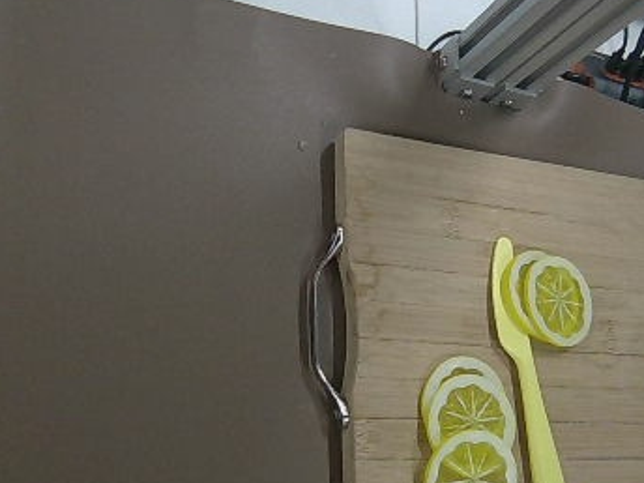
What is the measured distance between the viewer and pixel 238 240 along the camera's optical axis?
1.628ft

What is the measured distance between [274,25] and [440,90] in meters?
0.12

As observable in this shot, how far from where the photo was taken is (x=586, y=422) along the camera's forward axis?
0.53 metres

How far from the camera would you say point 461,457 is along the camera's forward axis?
1.563ft

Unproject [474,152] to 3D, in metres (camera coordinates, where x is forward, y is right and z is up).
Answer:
(0.560, 0.099, 0.058)

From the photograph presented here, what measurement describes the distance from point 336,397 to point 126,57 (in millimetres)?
224

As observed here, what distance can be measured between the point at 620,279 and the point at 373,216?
187 mm

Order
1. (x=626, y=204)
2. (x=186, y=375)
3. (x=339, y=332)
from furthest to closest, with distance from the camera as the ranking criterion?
1. (x=626, y=204)
2. (x=339, y=332)
3. (x=186, y=375)

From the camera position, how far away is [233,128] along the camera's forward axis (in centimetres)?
51.6

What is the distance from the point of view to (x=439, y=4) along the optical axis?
750 millimetres

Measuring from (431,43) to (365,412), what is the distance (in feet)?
1.22

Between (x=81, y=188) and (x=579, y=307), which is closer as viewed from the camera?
(x=81, y=188)

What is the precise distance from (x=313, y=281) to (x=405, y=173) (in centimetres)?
9.2

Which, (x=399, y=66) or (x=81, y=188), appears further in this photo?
(x=399, y=66)

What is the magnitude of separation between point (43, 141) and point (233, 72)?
11.9cm

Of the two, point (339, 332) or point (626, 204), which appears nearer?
point (339, 332)

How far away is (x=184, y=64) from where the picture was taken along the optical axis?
51.6cm

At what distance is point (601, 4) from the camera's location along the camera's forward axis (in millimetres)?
485

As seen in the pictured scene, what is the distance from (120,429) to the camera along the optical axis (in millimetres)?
441

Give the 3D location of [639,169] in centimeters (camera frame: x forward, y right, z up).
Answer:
(63.6, 23.6, 5.4)

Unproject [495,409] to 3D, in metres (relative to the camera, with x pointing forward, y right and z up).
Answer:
(0.500, 0.101, -0.098)

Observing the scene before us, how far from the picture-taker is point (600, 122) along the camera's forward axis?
2.081 ft

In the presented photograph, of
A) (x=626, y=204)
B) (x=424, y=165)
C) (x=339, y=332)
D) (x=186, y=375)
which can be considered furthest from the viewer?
(x=626, y=204)
